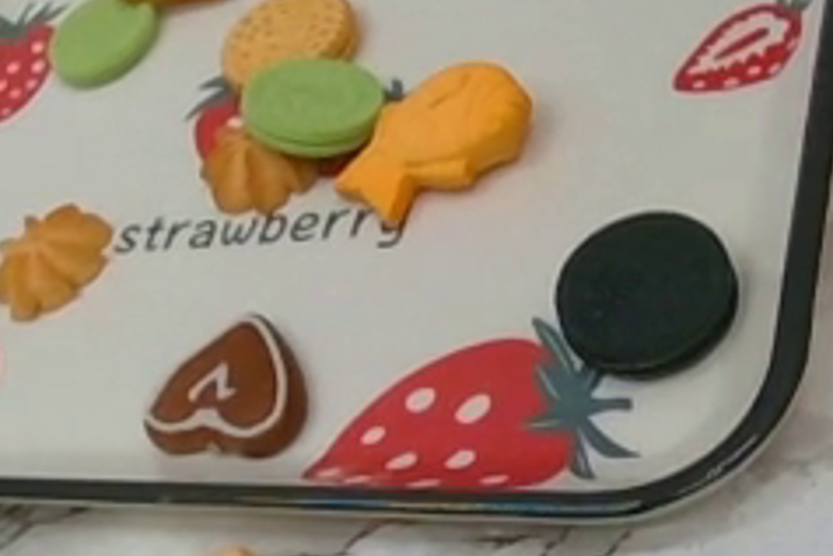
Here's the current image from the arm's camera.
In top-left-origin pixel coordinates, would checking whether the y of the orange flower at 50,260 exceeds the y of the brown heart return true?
No

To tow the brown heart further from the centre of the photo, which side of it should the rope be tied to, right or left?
Left

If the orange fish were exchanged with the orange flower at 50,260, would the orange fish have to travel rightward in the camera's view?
No

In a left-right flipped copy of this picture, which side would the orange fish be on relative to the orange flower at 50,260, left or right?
Left

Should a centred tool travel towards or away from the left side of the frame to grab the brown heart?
Towards

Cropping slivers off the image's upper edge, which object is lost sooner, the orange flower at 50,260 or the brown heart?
The orange flower

